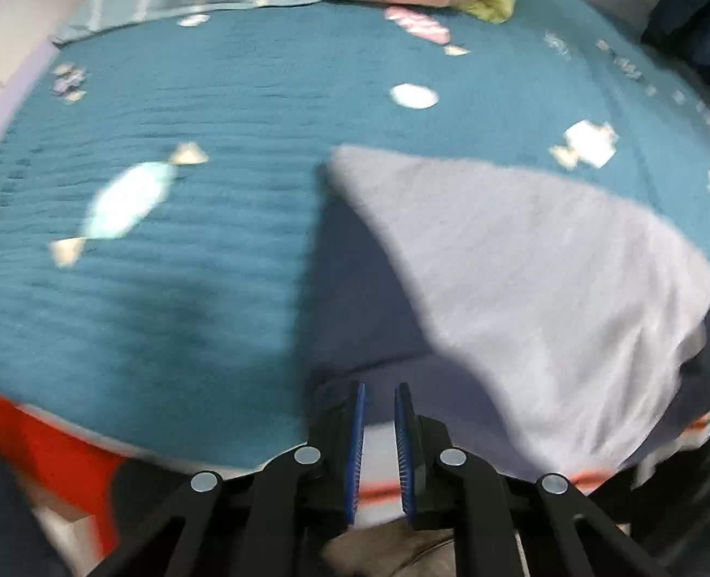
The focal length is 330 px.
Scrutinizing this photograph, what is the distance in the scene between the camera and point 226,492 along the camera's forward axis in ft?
0.21

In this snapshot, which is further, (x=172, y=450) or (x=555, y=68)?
(x=555, y=68)

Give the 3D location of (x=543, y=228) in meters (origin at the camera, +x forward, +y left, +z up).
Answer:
(0.257, -0.166, 0.056)

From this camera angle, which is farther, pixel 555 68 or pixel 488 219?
pixel 555 68

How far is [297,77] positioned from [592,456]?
0.45 m

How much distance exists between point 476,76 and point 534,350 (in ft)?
1.04

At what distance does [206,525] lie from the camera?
0.05 metres

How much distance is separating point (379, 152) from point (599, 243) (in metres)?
0.23

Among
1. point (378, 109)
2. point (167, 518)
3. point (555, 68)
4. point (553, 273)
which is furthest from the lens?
point (555, 68)

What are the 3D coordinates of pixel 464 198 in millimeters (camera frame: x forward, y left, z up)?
(254, -88, 74)

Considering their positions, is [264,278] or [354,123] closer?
[264,278]

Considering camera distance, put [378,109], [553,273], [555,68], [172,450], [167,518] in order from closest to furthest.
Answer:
1. [167,518]
2. [172,450]
3. [553,273]
4. [378,109]
5. [555,68]

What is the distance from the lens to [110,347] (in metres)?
0.21

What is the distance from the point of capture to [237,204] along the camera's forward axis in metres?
0.25

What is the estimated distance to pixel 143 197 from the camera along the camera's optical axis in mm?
243

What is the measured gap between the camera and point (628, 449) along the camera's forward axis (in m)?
0.20

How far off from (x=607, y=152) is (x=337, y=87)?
343mm

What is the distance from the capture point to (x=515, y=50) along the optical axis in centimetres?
35.7

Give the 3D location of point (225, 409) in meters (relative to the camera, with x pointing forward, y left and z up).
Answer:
(0.204, 0.090, -0.081)

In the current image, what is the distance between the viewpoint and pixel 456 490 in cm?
6.4

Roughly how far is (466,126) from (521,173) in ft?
0.24

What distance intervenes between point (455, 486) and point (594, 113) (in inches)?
20.14

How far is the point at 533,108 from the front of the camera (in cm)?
31.4
